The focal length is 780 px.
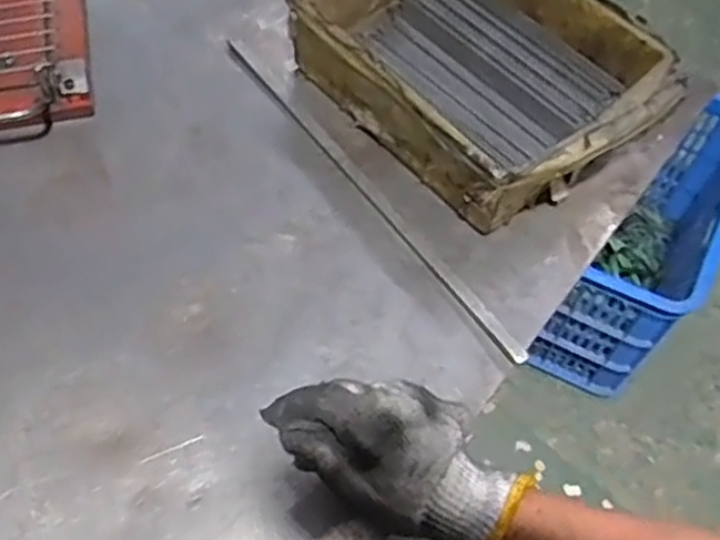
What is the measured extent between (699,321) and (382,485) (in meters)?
1.037

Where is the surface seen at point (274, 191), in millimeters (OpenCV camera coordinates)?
(-65, -59, 585)

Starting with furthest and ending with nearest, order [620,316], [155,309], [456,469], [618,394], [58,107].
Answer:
[618,394]
[620,316]
[58,107]
[155,309]
[456,469]

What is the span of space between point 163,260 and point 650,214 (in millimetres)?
1079

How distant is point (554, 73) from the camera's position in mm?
621

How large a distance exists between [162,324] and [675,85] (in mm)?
390

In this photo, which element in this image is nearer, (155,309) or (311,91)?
(155,309)

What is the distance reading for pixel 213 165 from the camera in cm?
60.0

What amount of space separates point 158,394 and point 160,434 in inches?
1.08

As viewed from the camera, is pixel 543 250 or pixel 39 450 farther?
pixel 543 250

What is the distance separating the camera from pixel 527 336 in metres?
0.541

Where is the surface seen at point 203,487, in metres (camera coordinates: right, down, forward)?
(-0.097, 0.135, 0.471)

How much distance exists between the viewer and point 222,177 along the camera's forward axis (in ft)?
1.949

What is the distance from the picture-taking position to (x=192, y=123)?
2.029ft

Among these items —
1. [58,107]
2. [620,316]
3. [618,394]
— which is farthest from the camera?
[618,394]

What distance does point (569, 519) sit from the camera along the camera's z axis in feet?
1.421

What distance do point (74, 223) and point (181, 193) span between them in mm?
82

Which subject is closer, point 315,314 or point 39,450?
point 39,450

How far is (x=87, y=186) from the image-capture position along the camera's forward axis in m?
0.585

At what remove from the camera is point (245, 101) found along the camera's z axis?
627 millimetres

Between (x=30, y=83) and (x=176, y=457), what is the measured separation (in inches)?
13.08

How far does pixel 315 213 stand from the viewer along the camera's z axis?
0.575 m

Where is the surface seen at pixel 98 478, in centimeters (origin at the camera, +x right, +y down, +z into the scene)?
(-16.4, 13.1, 47.0)
